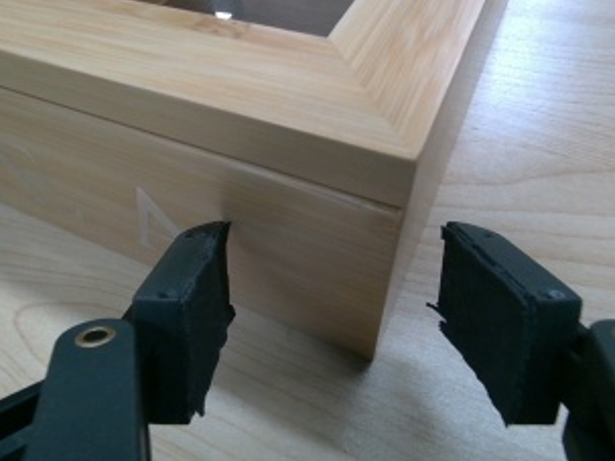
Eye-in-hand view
Q: What is the distance between the spot at column 565, row 183 and the spot at column 193, row 147, measured point to point? I need it in centimetres.
A: 14.6
Q: is the spot at column 565, row 183 more distant from the lens than the spot at column 104, row 84
A: yes
Q: Does the spot at column 193, row 147 fall at a range of less than 5 cm from the camera?
A: no
Q: Can you tell how far the spot at column 70, row 128 is from the camera? I need it in centimetres.
A: 9.4
Q: Work out how far the spot at column 362, row 128 is from the camera's viewpoint. I need it in centimetres.
A: 6.8
